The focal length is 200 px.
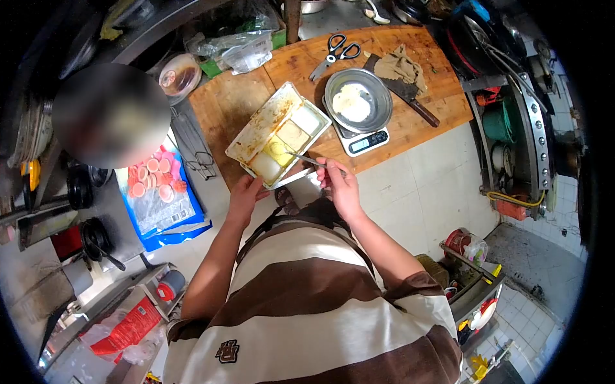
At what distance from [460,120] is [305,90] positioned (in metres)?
0.547

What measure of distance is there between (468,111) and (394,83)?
350mm

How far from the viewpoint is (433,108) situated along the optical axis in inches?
19.63

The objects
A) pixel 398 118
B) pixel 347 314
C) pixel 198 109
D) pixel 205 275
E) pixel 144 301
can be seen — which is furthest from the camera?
pixel 144 301

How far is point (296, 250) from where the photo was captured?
31.5 cm

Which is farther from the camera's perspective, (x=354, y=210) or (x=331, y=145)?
(x=331, y=145)

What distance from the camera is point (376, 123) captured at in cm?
43.5

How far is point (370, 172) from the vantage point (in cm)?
128.9

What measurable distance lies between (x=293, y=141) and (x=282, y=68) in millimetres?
210

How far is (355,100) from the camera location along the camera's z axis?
45.6cm

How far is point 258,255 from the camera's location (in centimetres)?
32.4

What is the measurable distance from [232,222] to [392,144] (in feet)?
1.486

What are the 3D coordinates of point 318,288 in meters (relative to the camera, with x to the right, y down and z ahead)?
(0.017, 0.135, 0.257)

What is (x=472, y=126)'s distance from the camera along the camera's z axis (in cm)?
125.2

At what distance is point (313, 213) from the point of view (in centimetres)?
82.5

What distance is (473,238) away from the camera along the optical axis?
3.663ft

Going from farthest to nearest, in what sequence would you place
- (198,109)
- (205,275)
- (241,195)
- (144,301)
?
(144,301)
(198,109)
(241,195)
(205,275)

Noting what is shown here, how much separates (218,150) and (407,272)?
52.1cm

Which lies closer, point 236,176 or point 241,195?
point 241,195

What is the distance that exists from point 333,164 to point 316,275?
0.673 feet

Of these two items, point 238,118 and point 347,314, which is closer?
point 347,314

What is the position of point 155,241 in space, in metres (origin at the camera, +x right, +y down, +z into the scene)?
(-0.505, 0.162, 0.504)

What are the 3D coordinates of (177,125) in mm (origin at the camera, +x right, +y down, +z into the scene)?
(-377, -203, 468)
